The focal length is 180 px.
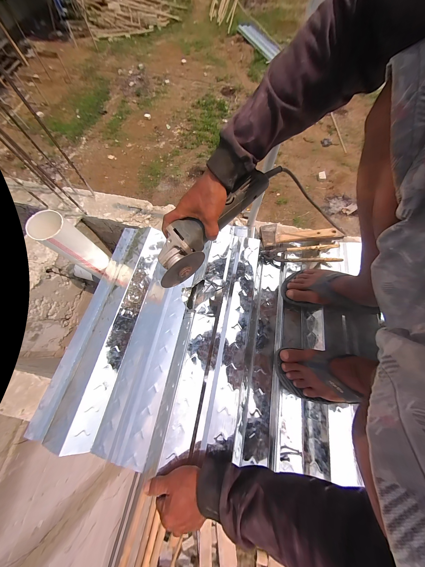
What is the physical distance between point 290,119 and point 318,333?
1.466 ft

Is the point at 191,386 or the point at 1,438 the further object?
the point at 1,438

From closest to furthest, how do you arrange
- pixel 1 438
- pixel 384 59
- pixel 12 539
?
1. pixel 384 59
2. pixel 1 438
3. pixel 12 539

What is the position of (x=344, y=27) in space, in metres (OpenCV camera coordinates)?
(0.140, -0.272, 0.190)

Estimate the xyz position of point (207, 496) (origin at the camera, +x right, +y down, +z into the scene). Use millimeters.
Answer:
(-7, 329, 276)

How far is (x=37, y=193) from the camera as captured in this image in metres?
0.668

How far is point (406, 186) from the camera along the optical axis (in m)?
0.191

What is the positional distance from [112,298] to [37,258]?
328 millimetres

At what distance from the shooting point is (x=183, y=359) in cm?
40.9

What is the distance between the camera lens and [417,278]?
257 mm

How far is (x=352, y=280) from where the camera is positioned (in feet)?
1.430

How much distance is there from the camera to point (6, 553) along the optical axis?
0.630 m

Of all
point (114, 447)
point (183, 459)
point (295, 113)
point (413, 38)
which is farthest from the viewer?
point (114, 447)

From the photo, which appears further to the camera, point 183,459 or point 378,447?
point 183,459

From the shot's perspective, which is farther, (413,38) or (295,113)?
(295,113)

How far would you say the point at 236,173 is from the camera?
0.947 ft

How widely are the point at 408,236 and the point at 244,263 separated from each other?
1.036 feet

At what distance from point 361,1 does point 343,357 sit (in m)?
0.512

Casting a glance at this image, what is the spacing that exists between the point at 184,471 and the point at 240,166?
0.532m

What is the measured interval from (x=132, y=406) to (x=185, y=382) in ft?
0.487

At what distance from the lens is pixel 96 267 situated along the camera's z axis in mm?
533

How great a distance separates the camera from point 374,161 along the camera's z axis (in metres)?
0.224

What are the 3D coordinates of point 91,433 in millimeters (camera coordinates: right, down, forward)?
(-269, 332, 397)
